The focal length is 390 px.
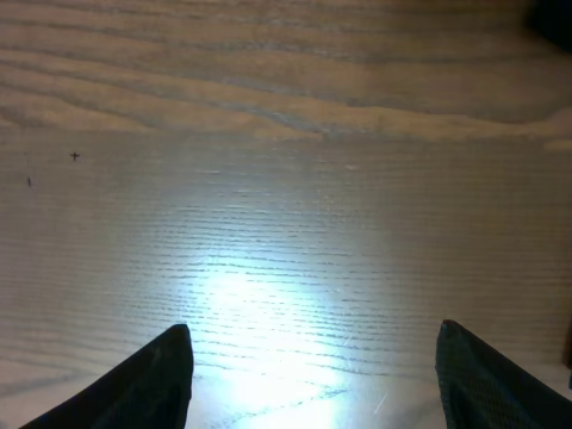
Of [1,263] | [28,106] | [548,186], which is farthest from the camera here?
[1,263]

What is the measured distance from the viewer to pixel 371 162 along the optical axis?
9.47 inches

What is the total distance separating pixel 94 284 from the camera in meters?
0.28

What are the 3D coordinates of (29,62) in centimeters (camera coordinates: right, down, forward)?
(-16.0, -9.5, 25.0)

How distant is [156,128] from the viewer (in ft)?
0.82

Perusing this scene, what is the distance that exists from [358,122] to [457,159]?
0.217 feet

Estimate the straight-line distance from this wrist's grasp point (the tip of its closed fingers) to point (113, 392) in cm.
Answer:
4.6

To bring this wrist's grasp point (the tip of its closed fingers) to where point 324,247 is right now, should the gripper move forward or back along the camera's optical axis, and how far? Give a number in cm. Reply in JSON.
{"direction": "forward", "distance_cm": 16.2}

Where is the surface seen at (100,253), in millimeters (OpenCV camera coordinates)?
(-127, 27, 275)

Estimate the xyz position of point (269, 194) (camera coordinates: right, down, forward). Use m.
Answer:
(-0.010, -0.013, 0.252)

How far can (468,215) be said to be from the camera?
0.791 feet

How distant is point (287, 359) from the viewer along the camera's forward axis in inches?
10.94

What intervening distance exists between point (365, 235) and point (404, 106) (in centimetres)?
8.5

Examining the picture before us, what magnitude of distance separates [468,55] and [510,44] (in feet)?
0.08

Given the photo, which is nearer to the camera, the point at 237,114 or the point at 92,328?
the point at 237,114

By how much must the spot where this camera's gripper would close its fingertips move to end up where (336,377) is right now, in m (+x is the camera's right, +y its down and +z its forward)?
(0.031, 0.083, 0.183)

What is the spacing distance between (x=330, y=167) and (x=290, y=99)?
1.92 inches

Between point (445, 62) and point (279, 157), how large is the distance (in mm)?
115

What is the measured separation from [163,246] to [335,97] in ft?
0.49

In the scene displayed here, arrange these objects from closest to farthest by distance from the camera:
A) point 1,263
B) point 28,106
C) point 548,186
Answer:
point 548,186 → point 28,106 → point 1,263

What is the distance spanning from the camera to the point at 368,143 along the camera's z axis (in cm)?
23.8

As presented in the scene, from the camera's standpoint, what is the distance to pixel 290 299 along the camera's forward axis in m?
0.27

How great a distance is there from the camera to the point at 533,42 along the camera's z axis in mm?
215

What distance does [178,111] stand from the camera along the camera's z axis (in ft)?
0.81

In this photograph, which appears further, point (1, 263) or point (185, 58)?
point (1, 263)

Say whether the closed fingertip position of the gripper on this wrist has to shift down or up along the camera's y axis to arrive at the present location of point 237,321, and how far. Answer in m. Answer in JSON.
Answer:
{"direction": "down", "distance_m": 0.041}

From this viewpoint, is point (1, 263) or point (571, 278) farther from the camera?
point (1, 263)
